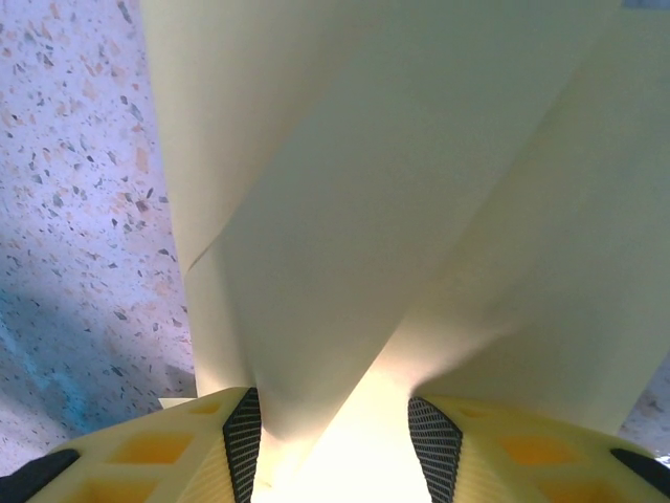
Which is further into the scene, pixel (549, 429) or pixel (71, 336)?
Pixel (71, 336)
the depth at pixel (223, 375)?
4.3 inches
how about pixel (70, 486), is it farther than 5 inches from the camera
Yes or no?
No
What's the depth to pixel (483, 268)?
2.7 inches
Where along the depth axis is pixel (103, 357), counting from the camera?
5.2 inches
